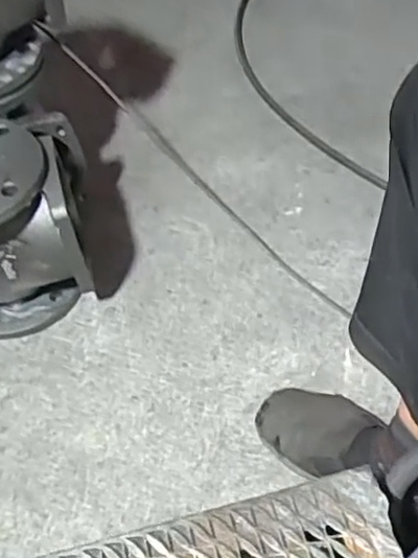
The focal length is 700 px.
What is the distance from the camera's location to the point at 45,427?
807 mm

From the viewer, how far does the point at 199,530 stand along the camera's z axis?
1.708 ft

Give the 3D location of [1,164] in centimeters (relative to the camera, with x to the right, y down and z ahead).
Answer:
(-22.1, -12.1, 80.7)

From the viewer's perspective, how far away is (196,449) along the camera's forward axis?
76.8 centimetres

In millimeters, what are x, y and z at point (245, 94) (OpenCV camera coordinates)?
(57, -274, 1087)

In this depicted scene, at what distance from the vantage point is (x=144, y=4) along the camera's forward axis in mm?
1326

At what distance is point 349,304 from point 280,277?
0.10 m

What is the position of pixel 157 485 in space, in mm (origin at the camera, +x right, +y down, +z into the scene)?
(-56, 223, 747)

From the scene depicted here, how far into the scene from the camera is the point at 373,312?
594 mm

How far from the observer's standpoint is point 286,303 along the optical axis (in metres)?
0.87

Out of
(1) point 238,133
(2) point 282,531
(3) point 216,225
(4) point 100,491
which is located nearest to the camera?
(2) point 282,531

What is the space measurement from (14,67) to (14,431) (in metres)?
0.42

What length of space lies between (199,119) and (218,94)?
61mm

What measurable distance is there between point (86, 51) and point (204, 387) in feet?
1.93

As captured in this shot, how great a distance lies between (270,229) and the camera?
945 millimetres

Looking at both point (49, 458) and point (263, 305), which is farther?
point (263, 305)

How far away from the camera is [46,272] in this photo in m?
0.83

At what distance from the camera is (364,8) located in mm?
1117

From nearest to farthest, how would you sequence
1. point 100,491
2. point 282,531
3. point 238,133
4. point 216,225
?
point 282,531 → point 100,491 → point 216,225 → point 238,133

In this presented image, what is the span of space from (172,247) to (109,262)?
0.286ft

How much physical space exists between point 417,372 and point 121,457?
0.38 meters

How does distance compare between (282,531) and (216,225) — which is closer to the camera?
(282,531)

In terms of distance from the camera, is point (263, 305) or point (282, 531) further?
point (263, 305)
